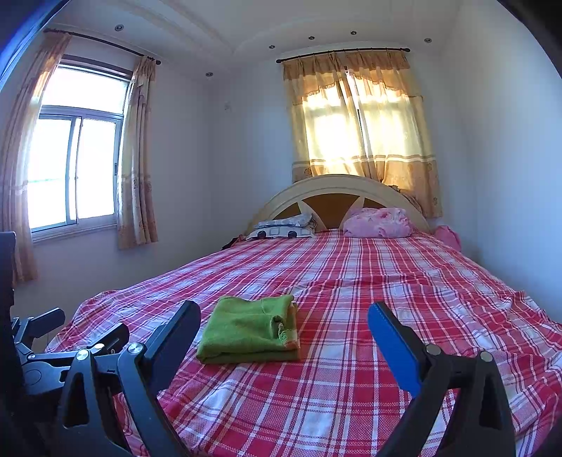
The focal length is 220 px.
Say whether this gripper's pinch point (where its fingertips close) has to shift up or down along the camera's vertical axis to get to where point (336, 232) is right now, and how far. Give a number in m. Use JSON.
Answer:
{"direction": "up", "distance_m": 0.118}

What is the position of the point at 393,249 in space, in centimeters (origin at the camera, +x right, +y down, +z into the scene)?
(62.6, 3.9, 111.7)

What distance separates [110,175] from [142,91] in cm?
86.7

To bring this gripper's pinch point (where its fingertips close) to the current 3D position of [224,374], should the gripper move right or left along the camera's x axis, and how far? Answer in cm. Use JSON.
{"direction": "left", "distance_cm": 10.4}

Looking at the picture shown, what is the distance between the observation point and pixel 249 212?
2408mm

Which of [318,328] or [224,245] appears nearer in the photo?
[318,328]

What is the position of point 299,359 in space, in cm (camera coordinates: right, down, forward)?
(3.0, 21.7, 36.0)

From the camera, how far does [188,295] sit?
68.7 centimetres

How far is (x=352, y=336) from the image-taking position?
0.41 metres

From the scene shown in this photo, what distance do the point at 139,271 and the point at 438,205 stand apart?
286.5cm

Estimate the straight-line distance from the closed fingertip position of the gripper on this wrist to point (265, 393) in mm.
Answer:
249

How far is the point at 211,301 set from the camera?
2.096 ft

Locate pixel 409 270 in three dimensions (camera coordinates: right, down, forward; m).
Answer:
(0.494, 0.113, 0.747)

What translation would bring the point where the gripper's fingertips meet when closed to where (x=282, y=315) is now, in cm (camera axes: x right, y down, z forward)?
(-0.3, 13.4, 35.8)

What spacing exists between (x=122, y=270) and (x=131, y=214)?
1.564 ft

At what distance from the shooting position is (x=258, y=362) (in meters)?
0.35

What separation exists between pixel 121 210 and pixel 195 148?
1233mm

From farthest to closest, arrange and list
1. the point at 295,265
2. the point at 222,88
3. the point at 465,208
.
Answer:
1. the point at 222,88
2. the point at 465,208
3. the point at 295,265

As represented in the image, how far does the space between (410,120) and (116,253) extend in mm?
2942

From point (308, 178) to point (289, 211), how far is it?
38.7 cm

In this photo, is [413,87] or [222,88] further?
[222,88]

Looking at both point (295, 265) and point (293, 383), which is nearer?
point (293, 383)

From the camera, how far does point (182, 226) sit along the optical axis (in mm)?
2078

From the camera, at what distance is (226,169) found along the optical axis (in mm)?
2419

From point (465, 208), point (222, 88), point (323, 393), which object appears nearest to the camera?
point (323, 393)

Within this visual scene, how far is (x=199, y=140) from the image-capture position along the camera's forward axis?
2.29 m

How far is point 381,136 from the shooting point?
1773mm
